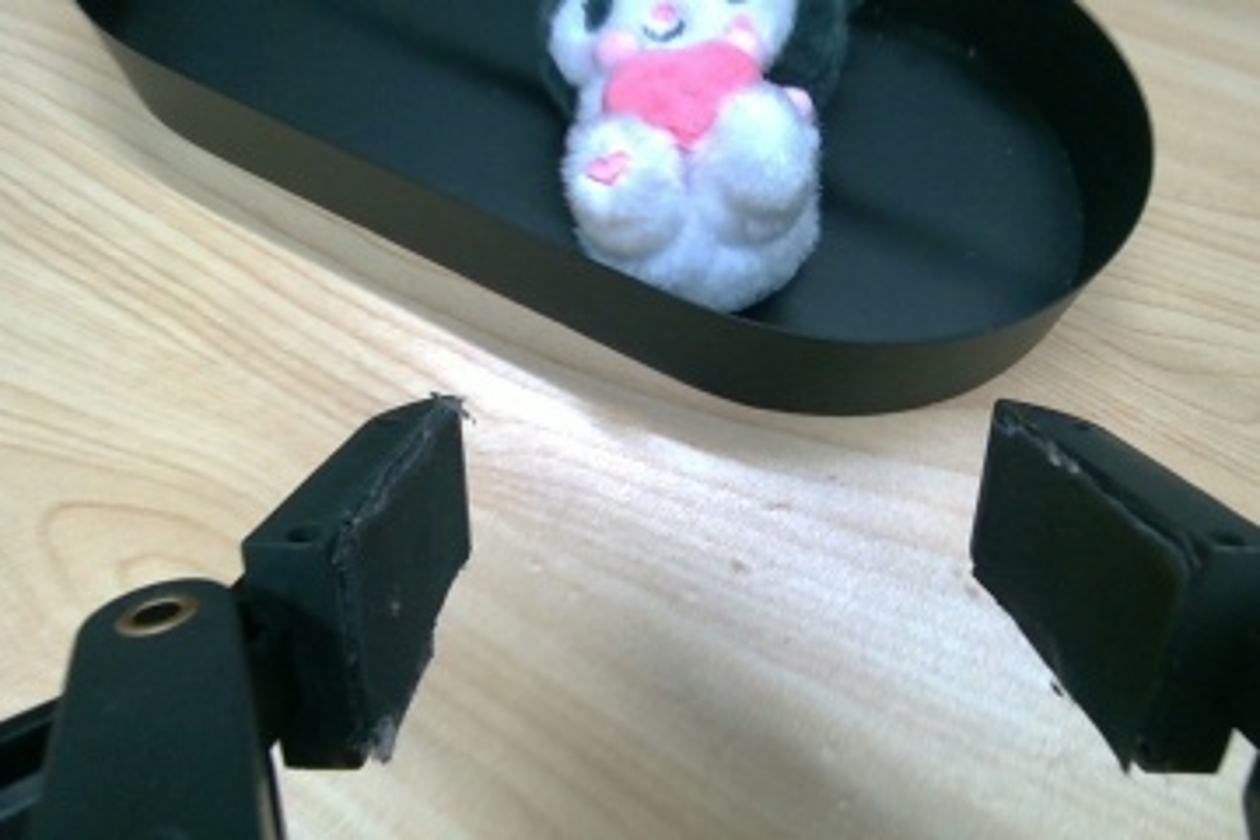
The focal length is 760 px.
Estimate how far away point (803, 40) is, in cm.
18.2
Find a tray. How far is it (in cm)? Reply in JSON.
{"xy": [376, 99], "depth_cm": 21.3}
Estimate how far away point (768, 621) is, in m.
0.15
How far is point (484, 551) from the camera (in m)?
0.15
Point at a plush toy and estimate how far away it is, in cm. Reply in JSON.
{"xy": [694, 134], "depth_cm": 14.6}
